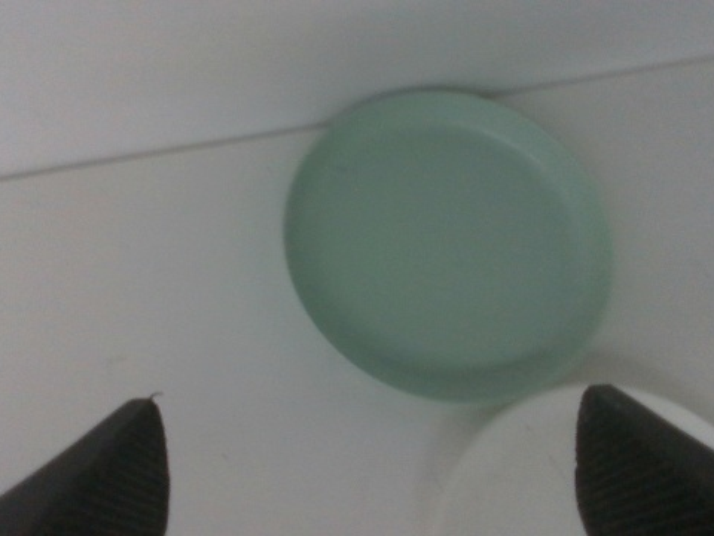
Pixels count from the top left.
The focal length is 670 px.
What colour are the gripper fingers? The gripper fingers are black.
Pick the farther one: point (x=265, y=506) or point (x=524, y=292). Point (x=524, y=292) sits farther back.
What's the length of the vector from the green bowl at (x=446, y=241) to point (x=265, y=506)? It comes to 0.188 meters.
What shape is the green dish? Round, like a circle.
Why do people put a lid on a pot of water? A lid keeps heat in so the water boils faster.
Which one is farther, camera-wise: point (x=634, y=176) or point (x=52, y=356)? Point (x=634, y=176) sits farther back.
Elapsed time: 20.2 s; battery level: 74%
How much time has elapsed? The elapsed time is 20.2 seconds.
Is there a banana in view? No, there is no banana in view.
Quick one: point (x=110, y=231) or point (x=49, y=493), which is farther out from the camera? My answer is point (x=110, y=231).
